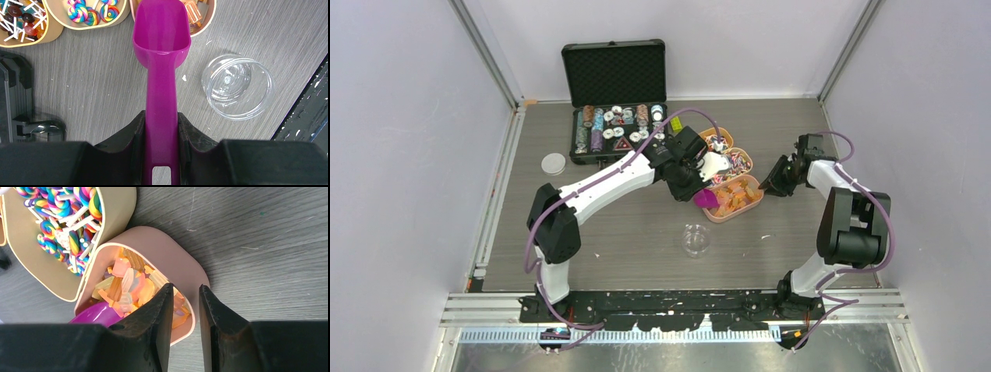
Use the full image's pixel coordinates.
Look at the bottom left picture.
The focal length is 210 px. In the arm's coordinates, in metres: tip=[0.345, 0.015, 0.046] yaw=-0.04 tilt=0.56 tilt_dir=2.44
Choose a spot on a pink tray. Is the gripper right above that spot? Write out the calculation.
Pink tray: at (181, 255)
Where the gripper would land: (188, 283)
Offset right in the image ≈ -0.015 m
Offset up in the image ≈ 0.012 m
Image right, in the arm's axes = (cos(yaw), sin(yaw)) = (cos(-0.04), sin(-0.04)) = (0.999, -0.040)
Image up, in the arm's axes = (-sin(yaw), cos(yaw)) = (0.040, 0.999)
Move = offset right × image right + offset up × image up = -0.015 × (0.999, -0.040) + 0.012 × (0.040, 0.999) = (-0.015, 0.013) m
Goal = tip + move = (0.345, 0.015) + (-0.015, 0.013) = (0.330, 0.028) m
Length of the move = √((-0.015)² + 0.013²) = 0.01985 m
Lined up (within 0.02 m)? 0.01985 < 0.02, so yes
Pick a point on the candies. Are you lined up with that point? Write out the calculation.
Candies: at (128, 284)
Where the gripper would land: (188, 283)
Offset right in the image ≈ -0.069 m
Offset up in the image ≈ -0.029 m
Image right, in the arm's axes = (cos(yaw), sin(yaw)) = (cos(-0.04), sin(-0.04)) = (0.999, -0.040)
Image up, in the arm's axes = (-sin(yaw), cos(yaw)) = (0.040, 0.999)
Move = offset right × image right + offset up × image up = -0.069 × (0.999, -0.040) + (-0.029) × (0.040, 0.999) = (-0.070, -0.026) m
Goal = tip + move = (0.345, 0.015) + (-0.070, -0.026) = (0.275, -0.011) m
Length of the move = √((-0.070)² + (-0.026)²) = 0.075 m
Lined up (within 0.02 m)? 0.075 ≥ 0.02, so no
